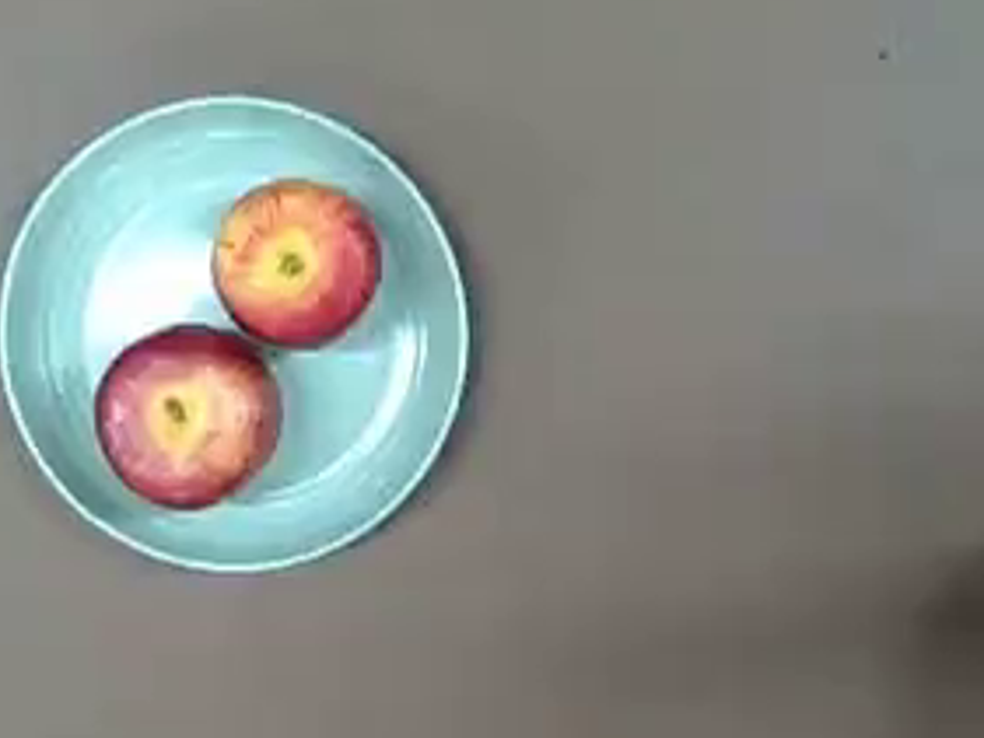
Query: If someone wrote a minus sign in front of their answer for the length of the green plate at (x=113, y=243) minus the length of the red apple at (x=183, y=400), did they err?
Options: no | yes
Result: yes
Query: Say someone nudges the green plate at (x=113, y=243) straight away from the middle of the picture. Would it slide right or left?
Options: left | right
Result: left
